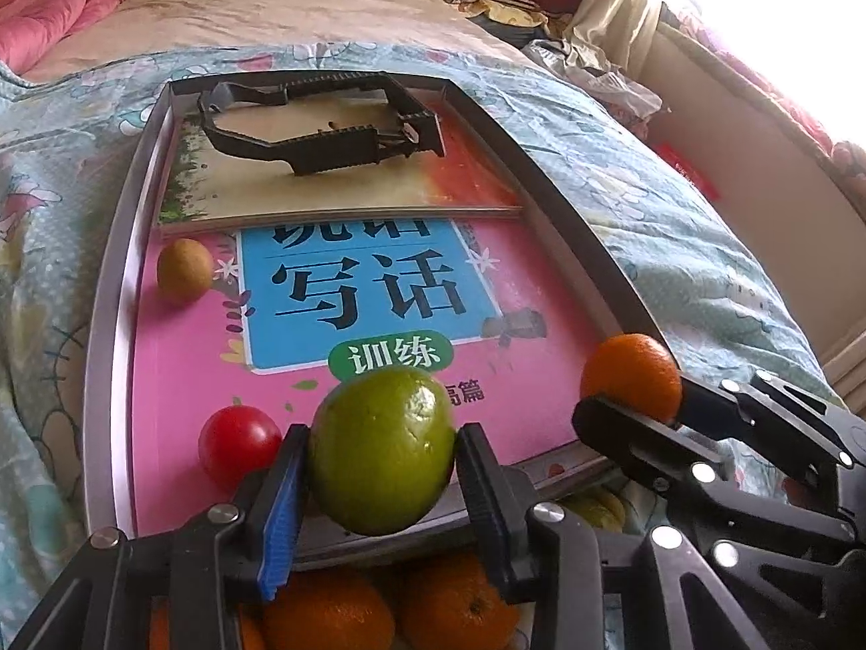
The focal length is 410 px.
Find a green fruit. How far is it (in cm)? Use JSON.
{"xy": [382, 449], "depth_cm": 9.7}
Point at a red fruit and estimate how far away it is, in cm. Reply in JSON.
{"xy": [236, 446], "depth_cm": 10.6}
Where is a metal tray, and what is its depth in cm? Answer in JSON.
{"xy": [109, 329], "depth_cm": 12.6}
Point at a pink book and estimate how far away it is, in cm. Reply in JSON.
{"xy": [366, 343], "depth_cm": 16.6}
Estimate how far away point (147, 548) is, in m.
0.07
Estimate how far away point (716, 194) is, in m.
1.13
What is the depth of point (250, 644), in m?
0.09
